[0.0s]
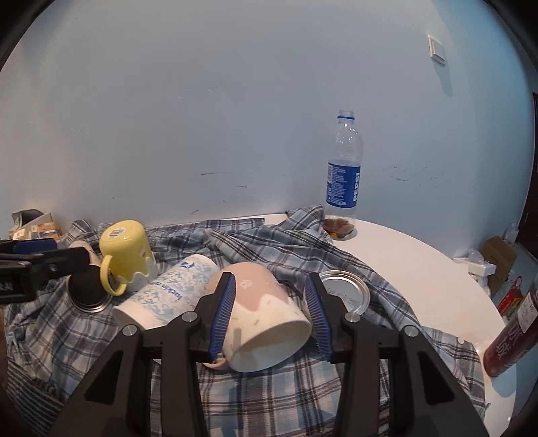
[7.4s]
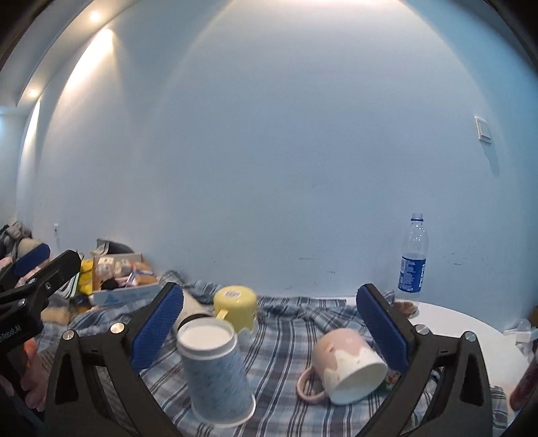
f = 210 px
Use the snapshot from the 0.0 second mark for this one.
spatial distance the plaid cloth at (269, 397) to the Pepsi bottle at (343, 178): 13.3 inches
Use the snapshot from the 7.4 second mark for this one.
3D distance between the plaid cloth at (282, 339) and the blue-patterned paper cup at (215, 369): 9.3 inches
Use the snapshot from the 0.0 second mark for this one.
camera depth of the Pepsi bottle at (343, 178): 13.3 inches
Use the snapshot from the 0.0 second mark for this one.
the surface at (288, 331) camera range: 6.2 inches
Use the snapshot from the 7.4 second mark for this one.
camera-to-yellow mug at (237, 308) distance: 13.8 inches
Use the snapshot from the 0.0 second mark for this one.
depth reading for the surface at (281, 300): 6.7 inches
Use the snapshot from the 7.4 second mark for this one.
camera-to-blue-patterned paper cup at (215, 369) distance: 6.2 inches
